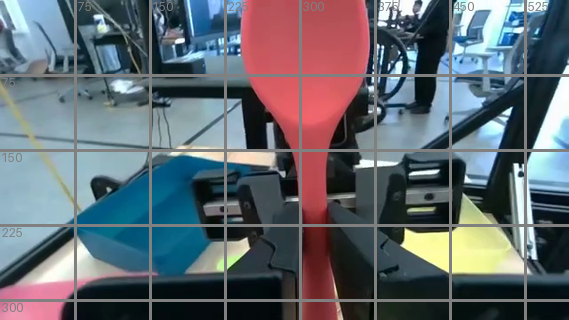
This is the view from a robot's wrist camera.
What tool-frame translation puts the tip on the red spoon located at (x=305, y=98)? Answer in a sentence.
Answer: The gripper-frame move from the fingertips to the red spoon located at (x=305, y=98) is 0.004 m left, 0.043 m up and 0.002 m forward.
